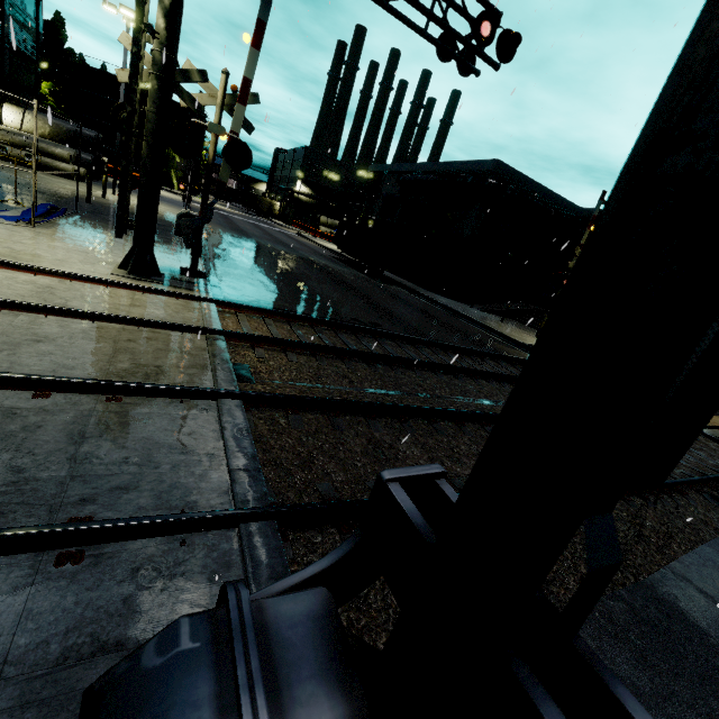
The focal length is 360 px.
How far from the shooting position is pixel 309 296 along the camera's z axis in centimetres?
1428

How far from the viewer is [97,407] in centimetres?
387

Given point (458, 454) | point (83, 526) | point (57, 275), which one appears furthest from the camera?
point (57, 275)

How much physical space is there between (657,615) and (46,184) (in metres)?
28.1

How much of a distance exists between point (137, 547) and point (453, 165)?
34702 mm

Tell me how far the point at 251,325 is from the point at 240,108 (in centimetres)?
578

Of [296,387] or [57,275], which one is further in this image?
[57,275]

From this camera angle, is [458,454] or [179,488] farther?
[458,454]

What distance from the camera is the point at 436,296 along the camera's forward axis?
1120 inches

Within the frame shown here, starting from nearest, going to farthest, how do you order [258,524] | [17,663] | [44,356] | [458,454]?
[17,663] → [258,524] → [44,356] → [458,454]

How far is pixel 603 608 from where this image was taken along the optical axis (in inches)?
151

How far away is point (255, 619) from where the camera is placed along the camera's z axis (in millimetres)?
810

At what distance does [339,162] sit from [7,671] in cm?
8341

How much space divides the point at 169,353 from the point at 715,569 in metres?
8.66

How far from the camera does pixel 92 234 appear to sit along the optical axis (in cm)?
1132

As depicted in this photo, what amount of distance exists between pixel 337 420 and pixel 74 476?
314 cm

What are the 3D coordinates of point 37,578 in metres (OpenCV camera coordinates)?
(-2.00, 1.36, 2.24)

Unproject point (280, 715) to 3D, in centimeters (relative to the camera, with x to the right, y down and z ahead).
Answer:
(-15, 66, 67)

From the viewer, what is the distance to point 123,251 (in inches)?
415

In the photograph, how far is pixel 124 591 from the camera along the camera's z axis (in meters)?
2.32

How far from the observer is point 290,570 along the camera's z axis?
2.81 meters

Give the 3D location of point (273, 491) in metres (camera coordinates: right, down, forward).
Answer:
(-0.87, 1.34, 3.65)

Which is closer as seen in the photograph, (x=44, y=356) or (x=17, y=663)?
(x=17, y=663)
